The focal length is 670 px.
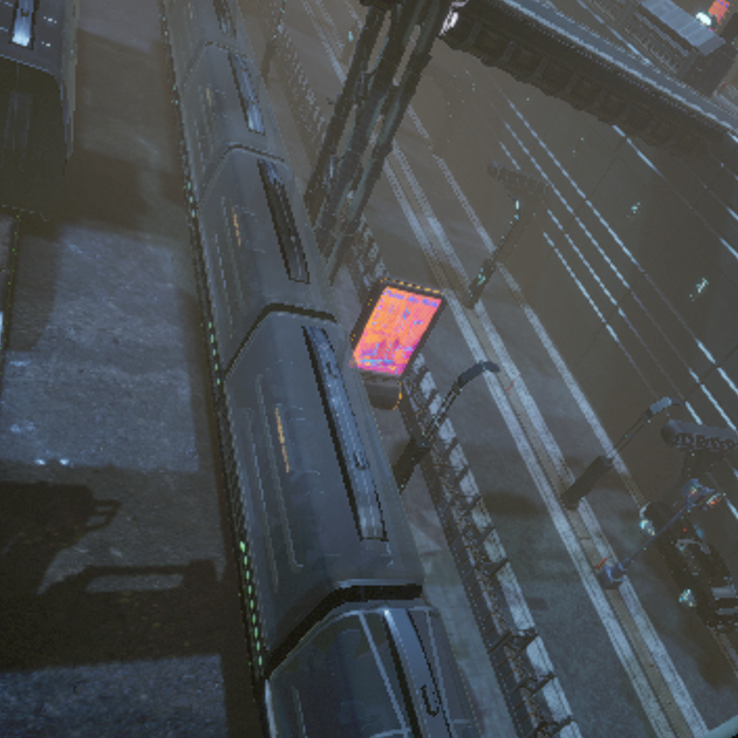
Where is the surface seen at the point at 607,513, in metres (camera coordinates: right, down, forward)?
(9.35, 5.66, 24.56)

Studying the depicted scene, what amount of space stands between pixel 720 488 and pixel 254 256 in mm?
18180

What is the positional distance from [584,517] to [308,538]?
1352cm

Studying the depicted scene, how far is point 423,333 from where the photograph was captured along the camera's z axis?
75.3 feet

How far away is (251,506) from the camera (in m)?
15.9

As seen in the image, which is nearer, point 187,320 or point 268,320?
point 268,320

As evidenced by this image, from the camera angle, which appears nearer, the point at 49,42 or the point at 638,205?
the point at 49,42

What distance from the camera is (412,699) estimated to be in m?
10.2

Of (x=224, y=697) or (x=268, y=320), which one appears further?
(x=268, y=320)

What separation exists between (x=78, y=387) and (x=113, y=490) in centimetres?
390

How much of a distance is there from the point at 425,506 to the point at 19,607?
1109 cm

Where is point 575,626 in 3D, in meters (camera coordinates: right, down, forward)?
(6.55, 8.14, 19.53)

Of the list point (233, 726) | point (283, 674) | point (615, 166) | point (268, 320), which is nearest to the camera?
point (283, 674)

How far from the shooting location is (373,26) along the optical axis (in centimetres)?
2397

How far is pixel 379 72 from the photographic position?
22.6 m

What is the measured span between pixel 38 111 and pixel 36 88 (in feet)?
2.17

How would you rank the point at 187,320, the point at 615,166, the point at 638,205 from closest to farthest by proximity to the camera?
1. the point at 187,320
2. the point at 638,205
3. the point at 615,166

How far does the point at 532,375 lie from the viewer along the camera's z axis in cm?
3021

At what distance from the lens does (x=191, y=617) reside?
1674 centimetres

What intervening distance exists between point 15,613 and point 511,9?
20432 millimetres

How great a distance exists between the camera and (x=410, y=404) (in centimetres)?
2380

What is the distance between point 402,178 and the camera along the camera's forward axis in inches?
1618

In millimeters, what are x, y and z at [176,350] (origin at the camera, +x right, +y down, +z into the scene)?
(-6282, -425, 24094)
